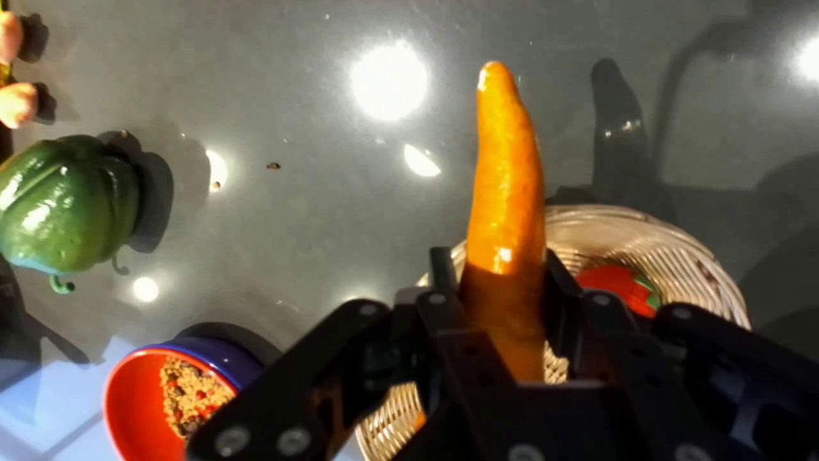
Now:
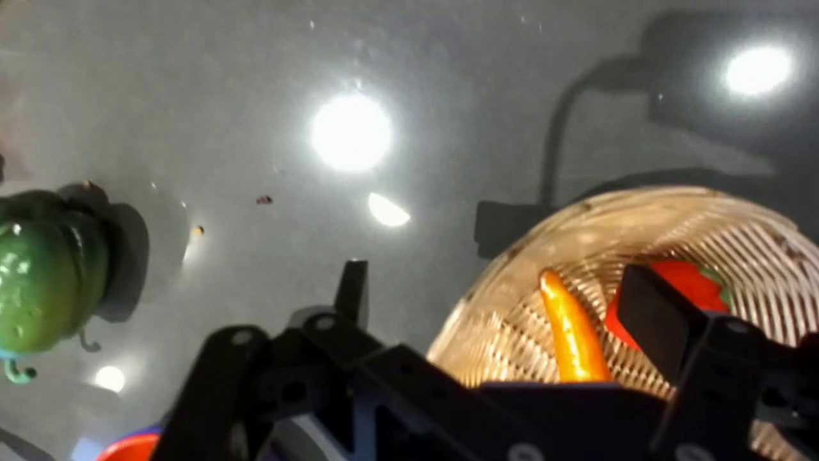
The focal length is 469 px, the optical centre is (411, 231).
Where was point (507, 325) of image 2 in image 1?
hidden
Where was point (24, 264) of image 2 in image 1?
[68, 199]
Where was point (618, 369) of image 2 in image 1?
hidden
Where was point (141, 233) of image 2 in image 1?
[167, 180]
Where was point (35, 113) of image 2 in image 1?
[83, 62]
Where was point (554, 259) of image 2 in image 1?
hidden
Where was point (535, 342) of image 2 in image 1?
hidden
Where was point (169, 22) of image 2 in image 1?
out of view
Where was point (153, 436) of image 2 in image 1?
[167, 353]
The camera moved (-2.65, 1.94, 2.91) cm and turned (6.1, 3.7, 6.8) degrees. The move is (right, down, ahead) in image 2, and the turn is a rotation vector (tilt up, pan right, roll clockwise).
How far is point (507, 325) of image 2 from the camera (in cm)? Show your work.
Match in image 1: hidden, so can't triangulate
Depth ≈ 24.3 cm
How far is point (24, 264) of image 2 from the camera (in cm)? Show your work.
Match in image 1: (68, 199)
Lens distortion: small
Without the rotation = (68, 199) rotated by (-6.1, -3.7, -6.8) degrees = (20, 293)
Parallax in y = 293 - 264 = 29 px
Pixels from centre = 293 - 231 = 62 px
Depth = (focal length × move down - pixels from centre × move ahead) / parallax = (469 × 1.94 - 62 × 2.91) / 29 = (909.86 - 180.42) / 29 = 729.44 / 29 = 25.2 cm
